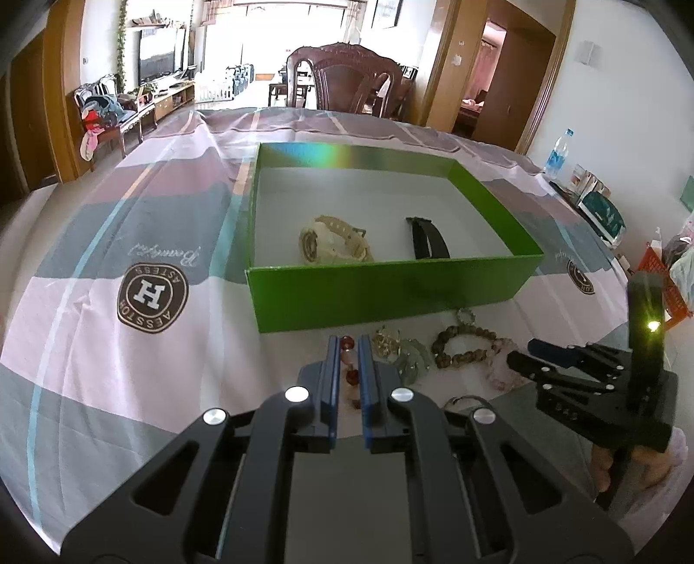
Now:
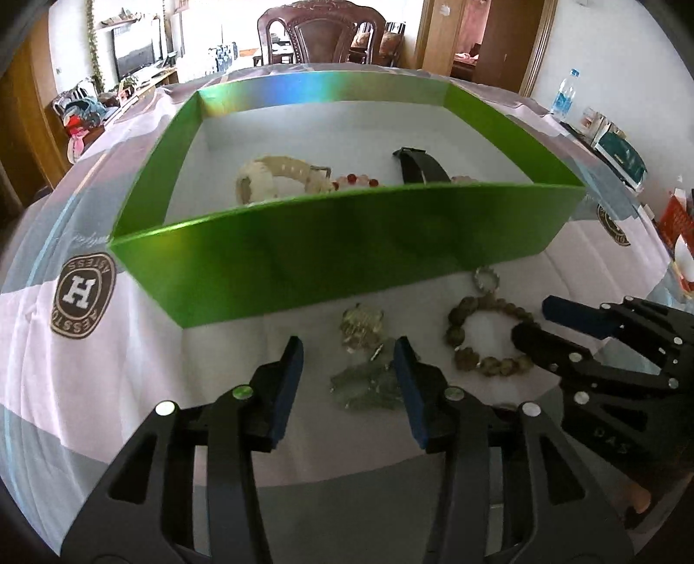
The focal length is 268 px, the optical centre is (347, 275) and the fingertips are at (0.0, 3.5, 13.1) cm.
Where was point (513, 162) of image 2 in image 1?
[496, 233]
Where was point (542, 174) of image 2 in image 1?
[516, 246]
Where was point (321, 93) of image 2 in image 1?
[355, 161]
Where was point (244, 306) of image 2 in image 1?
[311, 322]
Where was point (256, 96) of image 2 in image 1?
[306, 157]
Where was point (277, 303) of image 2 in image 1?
[329, 322]
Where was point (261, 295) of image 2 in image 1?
[319, 316]
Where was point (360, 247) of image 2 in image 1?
[385, 293]
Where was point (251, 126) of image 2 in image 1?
[299, 180]
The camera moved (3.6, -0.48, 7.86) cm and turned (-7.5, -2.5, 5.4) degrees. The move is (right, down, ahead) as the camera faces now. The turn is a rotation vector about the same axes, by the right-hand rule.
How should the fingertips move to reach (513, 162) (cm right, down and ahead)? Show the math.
Same point in image 1: (496, 233)
Lens distortion: too large to triangulate
Depth by eye ≈ 19.4 cm
Right of the camera ≈ 15.2 cm
Down from the camera ≈ -10.3 cm
Offset = (right, down, depth) - fingertips = (15.2, -10.3, 19.4) - (0.0, 3.5, 13.1) = (15.2, -13.8, 6.3) cm
Between the fingers? no
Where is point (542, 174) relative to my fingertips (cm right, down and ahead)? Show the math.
Same point in image 1: (516, 246)
Lens distortion: too large to triangulate
Depth by eye ≈ 16.6 cm
Right of the camera ≈ 16.1 cm
Down from the camera ≈ -8.3 cm
Offset = (right, down, depth) - fingertips = (16.1, -8.3, 16.6) - (0.0, 3.5, 13.1) = (16.1, -11.8, 3.5) cm
Between the fingers? no
